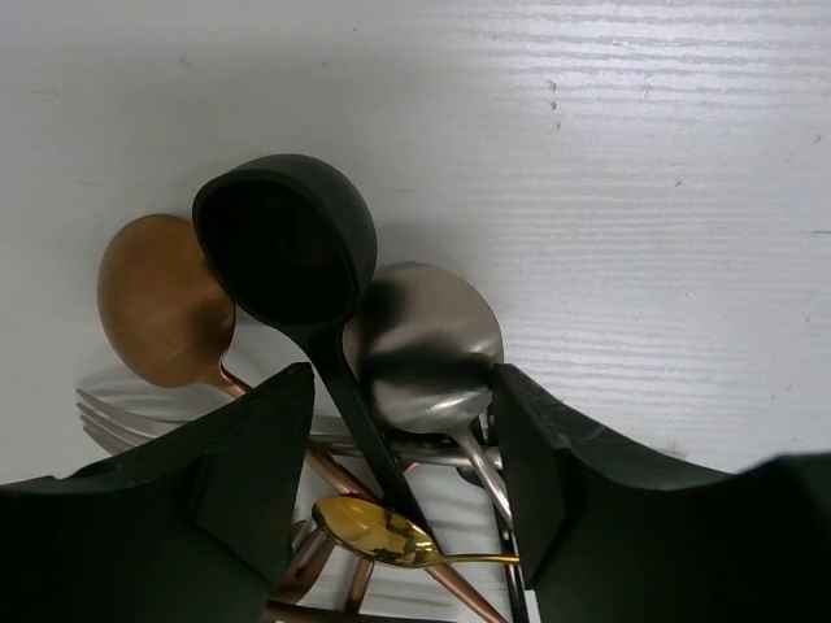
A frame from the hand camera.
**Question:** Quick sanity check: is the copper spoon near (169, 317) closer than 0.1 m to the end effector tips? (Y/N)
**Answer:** Y.

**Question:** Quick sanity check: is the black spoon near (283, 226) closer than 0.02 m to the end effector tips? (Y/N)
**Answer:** N.

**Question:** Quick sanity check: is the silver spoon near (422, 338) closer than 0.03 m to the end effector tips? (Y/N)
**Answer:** Y.

